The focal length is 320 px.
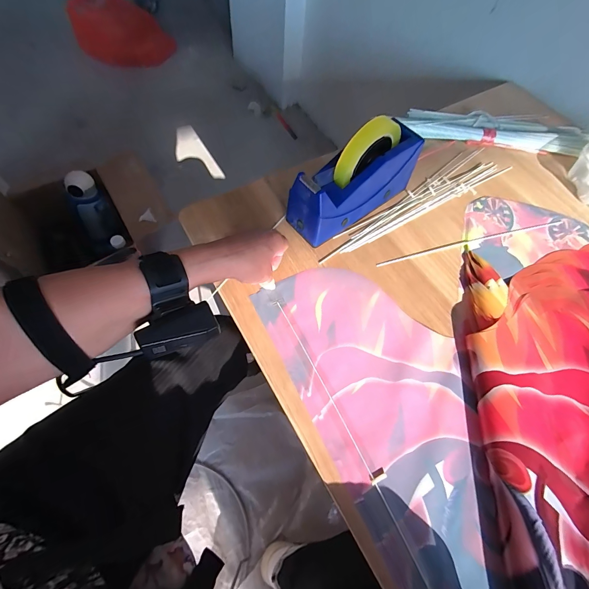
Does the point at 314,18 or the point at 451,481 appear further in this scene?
the point at 314,18

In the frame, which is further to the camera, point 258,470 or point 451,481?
point 258,470

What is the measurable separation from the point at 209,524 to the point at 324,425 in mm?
584

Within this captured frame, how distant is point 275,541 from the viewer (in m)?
0.73

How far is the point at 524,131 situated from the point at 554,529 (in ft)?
2.06

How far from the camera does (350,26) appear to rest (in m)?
1.25

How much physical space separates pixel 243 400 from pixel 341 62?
4.466ft

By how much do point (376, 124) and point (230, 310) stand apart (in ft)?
0.99

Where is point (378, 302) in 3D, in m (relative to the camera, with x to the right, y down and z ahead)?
(0.114, 0.011, 0.427)

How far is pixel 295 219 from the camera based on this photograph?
0.46m

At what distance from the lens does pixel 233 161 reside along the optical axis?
1522 millimetres

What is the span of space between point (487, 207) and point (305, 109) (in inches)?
43.81

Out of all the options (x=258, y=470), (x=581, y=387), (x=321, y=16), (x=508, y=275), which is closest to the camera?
(x=581, y=387)

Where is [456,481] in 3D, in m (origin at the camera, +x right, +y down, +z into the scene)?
(0.174, 0.201, 0.339)

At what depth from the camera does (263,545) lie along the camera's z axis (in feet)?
2.37

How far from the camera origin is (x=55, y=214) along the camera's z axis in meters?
0.87

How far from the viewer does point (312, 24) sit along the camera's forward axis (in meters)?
1.28

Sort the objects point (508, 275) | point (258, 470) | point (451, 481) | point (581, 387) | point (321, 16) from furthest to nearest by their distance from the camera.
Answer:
1. point (321, 16)
2. point (258, 470)
3. point (508, 275)
4. point (581, 387)
5. point (451, 481)

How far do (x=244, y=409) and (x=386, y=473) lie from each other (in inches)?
22.09

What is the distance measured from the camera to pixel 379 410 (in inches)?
14.50

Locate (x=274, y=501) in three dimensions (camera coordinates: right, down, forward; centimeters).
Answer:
(-4.9, 50.1, 76.4)

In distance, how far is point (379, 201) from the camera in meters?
0.49

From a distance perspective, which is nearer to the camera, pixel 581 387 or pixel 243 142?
pixel 581 387
